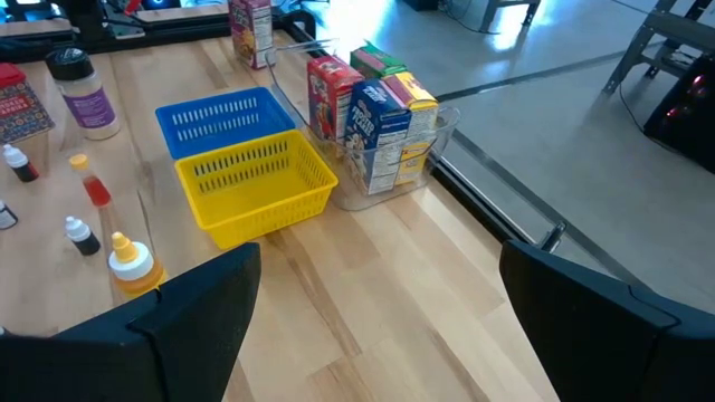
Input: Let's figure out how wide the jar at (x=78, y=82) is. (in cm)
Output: About 4.7 centimeters.
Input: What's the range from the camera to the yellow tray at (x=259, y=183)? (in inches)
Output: I'd estimate 18.4 inches.
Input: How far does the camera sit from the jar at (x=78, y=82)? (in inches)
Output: 17.5 inches from the camera.
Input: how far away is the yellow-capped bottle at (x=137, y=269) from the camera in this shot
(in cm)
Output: Maybe 27.1 centimeters.
